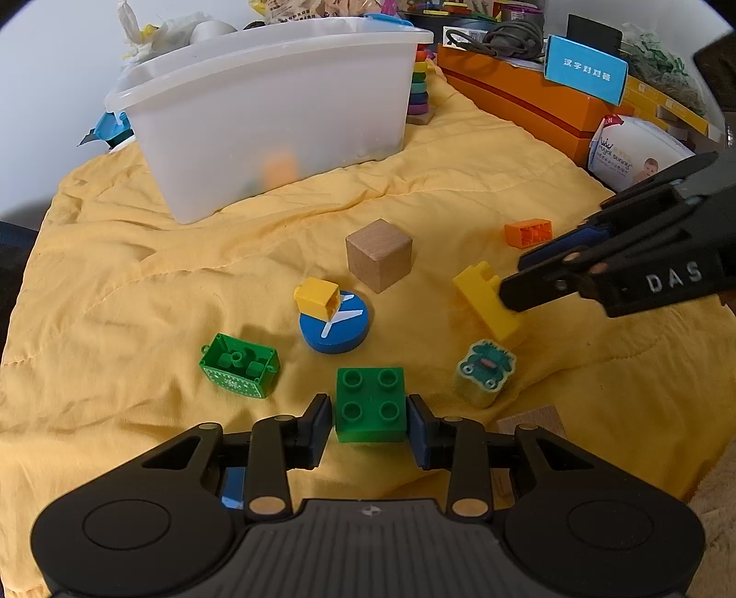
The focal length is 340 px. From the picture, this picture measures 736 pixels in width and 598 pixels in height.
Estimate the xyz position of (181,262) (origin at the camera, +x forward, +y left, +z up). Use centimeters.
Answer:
(21.5, 13.2, 4.6)

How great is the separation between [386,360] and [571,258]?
0.103 metres

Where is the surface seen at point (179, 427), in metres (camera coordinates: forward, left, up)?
(0.152, 0.096, -0.051)

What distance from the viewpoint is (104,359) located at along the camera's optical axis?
17.3 centimetres

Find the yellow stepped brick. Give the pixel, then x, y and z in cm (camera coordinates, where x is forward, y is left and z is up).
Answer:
(488,299), at (17.5, -6.4, 1.5)

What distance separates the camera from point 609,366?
165 millimetres

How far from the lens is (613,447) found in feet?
0.447

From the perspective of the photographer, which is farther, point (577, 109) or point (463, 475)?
point (577, 109)

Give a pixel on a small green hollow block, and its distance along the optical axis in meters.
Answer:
(239, 366), 0.160 meters

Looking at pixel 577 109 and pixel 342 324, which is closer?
pixel 342 324

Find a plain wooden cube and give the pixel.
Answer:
(378,254)

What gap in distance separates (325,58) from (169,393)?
9.80 inches

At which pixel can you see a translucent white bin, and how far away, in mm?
[272,115], 220 mm

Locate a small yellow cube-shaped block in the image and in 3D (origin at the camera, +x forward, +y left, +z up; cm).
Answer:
(318, 298), at (17.5, 2.6, 1.5)

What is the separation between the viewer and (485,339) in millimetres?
179

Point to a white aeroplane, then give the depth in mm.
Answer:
(335,324), 182 mm

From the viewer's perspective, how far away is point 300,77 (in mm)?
202

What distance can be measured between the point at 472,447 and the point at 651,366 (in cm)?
17.0

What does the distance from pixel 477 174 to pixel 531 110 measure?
0.188m

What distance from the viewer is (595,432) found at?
142mm

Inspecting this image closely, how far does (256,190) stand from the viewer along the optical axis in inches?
10.70

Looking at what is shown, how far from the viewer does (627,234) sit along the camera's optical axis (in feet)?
0.324

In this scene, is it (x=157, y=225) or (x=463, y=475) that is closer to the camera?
(x=463, y=475)
